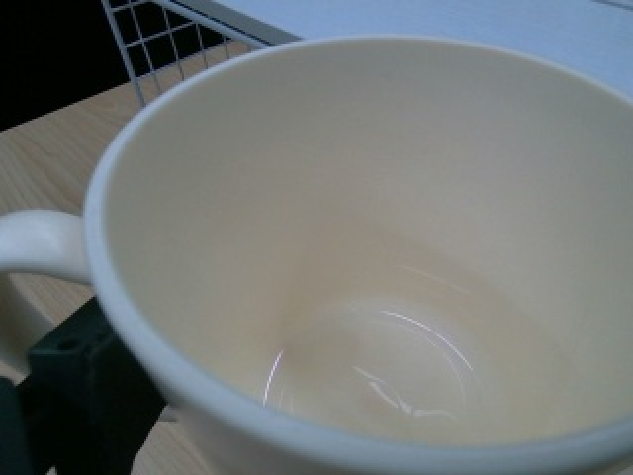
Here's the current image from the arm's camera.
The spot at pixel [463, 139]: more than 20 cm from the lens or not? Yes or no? no
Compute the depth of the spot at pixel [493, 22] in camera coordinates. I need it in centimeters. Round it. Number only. 19
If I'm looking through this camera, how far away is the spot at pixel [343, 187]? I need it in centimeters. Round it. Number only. 13
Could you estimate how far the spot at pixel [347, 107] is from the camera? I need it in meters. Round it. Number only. 0.11
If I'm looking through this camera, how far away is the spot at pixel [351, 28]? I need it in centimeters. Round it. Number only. 19
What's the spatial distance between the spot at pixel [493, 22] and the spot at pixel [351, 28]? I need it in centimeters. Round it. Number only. 7
